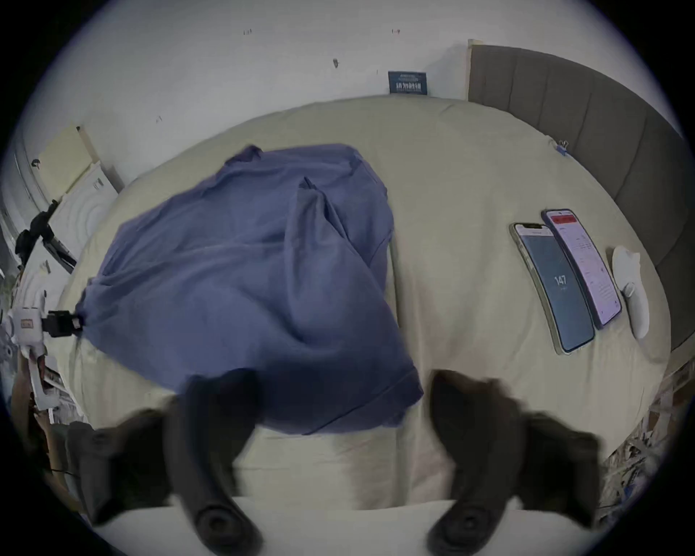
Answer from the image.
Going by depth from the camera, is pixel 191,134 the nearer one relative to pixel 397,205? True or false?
false
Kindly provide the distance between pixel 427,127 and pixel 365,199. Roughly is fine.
0.29 m
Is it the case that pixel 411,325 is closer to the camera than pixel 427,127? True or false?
true
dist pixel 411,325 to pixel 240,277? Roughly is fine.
0.19 m
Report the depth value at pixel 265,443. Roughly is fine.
0.10 m
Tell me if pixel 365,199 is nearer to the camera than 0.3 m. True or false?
true
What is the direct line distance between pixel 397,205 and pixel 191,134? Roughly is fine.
1.22 m
